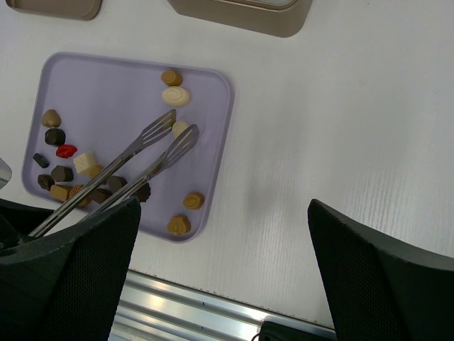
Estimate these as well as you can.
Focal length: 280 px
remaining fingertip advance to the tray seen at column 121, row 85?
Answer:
25.8 cm
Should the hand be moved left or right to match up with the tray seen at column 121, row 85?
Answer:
left
